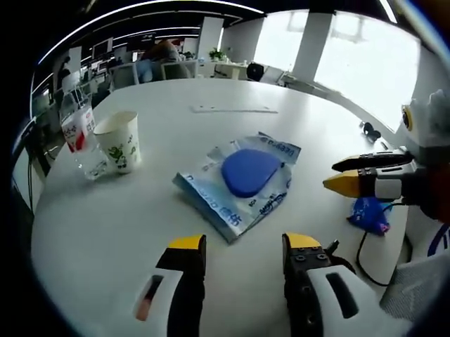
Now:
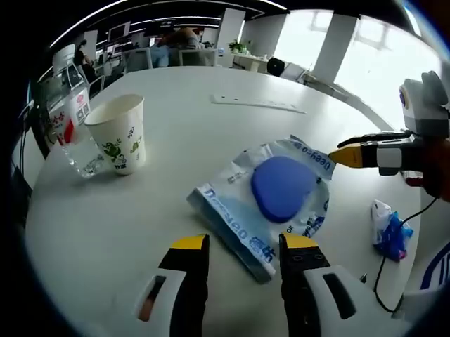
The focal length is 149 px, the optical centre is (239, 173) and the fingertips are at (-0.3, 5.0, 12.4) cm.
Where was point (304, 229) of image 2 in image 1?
[266, 202]
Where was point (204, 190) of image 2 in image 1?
[185, 175]
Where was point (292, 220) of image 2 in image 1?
[256, 195]
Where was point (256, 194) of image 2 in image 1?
[226, 178]
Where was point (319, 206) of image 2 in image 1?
[282, 184]
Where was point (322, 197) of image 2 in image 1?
[285, 177]
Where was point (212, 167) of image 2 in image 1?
[192, 161]
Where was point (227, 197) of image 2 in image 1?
[202, 180]
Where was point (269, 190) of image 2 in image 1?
[236, 174]
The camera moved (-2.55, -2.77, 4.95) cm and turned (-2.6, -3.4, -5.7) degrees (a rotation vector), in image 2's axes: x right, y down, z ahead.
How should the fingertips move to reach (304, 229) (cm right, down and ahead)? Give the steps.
Match in image 1: (266, 202)
Lens distortion: too large to triangulate
Depth ≈ 14.3 cm
Right of the camera ≈ 7.1 cm
Down from the camera ≈ 6.2 cm
From the fingertips = (right, down, depth) − fingertips = (7.1, 6.2, 14.3) − (-0.3, 5.0, 12.4) = (7.4, 1.2, 1.9) cm
Between the fingers? no
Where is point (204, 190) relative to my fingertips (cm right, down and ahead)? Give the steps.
Match in image 1: (185, 175)
Lens distortion: small
With the camera's turn undone = (185, 175) rotated by (2.6, 3.4, 5.7) degrees = (195, 163)
Disparity in y = 163 − 190 = -27 px
Pixels from centre = 163 − 173 = -10 px
Depth = (focal length × move down − pixels from centre × move ahead) / disparity = (149 × (-2.77) − (-10) × 4.95) / (-27) = (-412.73 − (-49.5)) / (-27) = -363.23 / (-27) = 13.5 cm
Right of the camera = (x − centre x) × depth / focal length = (204 − 239) × 13.5 / 149 = -3.2 cm
Down from the camera = (y − centre y) × depth / focal length = (190 − 173) × 13.5 / 149 = 1.5 cm
From the fingertips = (right, down, depth) − fingertips = (-3.2, 1.5, 13.5) − (-0.3, 5.0, 12.4) = (-2.9, -3.5, 1.1) cm
Between the fingers? no
